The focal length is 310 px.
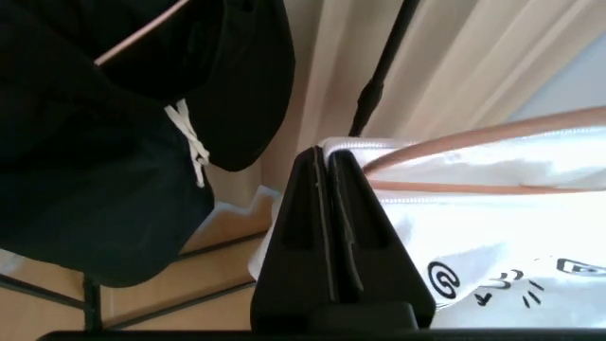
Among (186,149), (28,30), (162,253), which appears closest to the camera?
(28,30)

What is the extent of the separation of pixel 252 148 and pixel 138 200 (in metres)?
0.295

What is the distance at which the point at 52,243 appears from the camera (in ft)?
0.934

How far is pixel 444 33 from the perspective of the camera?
0.695 metres

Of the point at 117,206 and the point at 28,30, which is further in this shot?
the point at 117,206

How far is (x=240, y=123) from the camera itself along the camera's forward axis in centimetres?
53.9

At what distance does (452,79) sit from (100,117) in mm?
889

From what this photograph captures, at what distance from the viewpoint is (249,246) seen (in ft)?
3.818

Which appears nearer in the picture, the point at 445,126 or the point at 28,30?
the point at 28,30

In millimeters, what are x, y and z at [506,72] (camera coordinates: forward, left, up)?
(935, -631, 301)

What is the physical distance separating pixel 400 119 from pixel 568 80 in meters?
0.588

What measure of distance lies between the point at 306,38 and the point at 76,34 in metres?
0.443

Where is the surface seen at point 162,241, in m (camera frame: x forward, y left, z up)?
(0.458, 0.207, -0.106)

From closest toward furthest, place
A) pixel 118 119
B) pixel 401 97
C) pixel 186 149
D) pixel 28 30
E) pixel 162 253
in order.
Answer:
pixel 28 30 < pixel 118 119 < pixel 186 149 < pixel 162 253 < pixel 401 97

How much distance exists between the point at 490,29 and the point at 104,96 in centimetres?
83.6

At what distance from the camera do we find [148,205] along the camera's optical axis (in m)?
0.373

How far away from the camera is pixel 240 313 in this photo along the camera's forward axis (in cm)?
102.1

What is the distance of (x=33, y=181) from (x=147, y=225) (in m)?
0.180

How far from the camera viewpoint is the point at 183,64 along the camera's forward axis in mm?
304

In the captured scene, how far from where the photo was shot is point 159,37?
11.47 inches

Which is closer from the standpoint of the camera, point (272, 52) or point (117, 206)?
point (117, 206)

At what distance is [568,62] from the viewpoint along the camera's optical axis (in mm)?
987

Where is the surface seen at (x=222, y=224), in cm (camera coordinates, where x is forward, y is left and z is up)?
(119.9, 30.3, -21.3)
